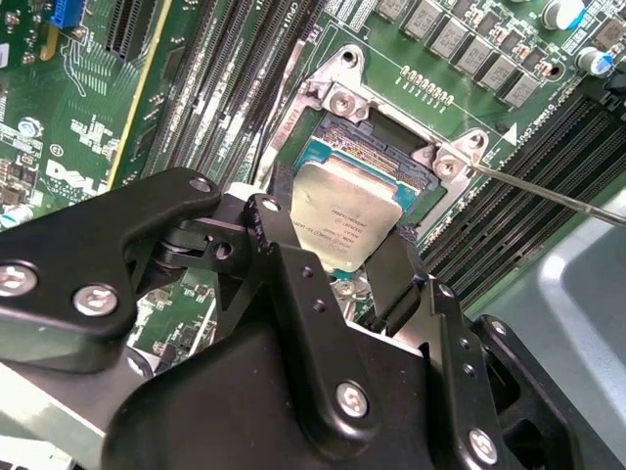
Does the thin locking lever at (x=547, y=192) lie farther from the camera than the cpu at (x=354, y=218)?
no
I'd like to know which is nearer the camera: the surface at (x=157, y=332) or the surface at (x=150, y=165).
surface at (x=150, y=165)
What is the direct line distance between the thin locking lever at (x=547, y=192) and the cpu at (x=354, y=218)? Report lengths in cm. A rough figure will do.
6
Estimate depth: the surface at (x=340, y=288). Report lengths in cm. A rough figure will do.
18
